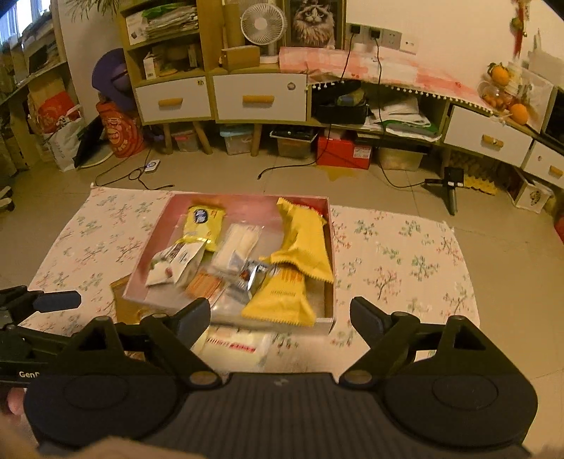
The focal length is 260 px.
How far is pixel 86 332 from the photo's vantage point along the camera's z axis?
6.6 centimetres

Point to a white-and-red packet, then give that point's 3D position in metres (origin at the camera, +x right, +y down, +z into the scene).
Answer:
[236,347], at (-0.048, 0.118, 0.271)

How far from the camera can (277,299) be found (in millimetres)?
260

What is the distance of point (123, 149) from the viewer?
47.51 inches

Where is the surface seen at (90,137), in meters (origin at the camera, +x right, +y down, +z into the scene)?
(-1.115, -0.605, 1.158)

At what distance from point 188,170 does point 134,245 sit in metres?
0.794

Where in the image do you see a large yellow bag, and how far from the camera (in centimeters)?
[306, 233], 29.8 centimeters

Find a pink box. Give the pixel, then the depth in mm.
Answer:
(246, 202), 405 mm

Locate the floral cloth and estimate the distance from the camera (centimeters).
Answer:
(405, 261), 36.0 centimeters

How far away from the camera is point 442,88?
2.365 feet

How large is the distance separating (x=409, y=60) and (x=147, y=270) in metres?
1.194

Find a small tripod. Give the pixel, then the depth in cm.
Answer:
(450, 187), 85.6 cm

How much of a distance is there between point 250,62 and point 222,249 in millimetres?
840

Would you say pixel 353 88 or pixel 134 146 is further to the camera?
pixel 134 146

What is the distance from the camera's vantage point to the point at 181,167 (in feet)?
3.674

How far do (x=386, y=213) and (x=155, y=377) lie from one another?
1.449 feet

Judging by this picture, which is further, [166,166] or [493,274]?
[166,166]

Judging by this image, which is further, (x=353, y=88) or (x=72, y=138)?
(x=72, y=138)

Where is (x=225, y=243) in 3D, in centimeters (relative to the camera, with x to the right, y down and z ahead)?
(-7.2, 0.4, 34.1)

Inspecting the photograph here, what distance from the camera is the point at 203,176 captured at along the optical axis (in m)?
1.062

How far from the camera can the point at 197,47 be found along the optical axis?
2.843ft

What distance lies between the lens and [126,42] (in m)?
0.737

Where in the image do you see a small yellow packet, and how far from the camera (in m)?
(202, 222), 0.378 m
